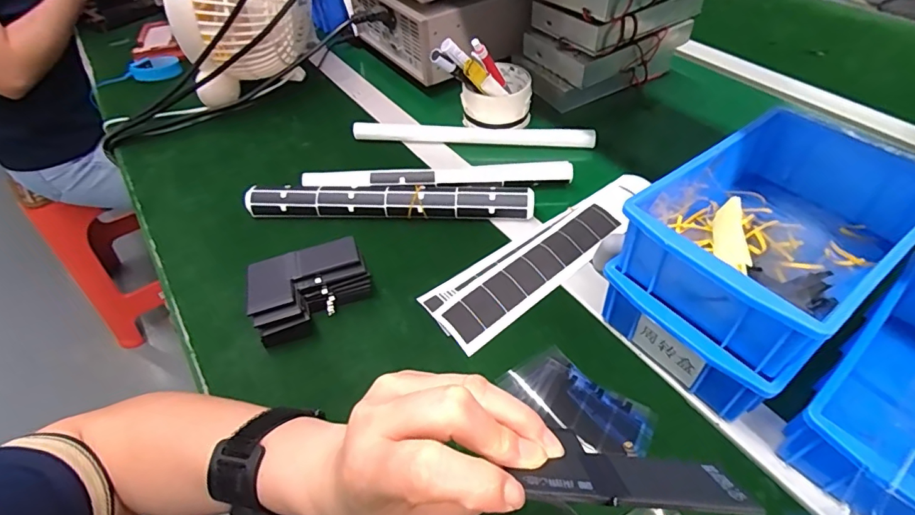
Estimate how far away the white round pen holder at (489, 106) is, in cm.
60.3
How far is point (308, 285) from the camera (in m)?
0.394
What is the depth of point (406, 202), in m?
0.484
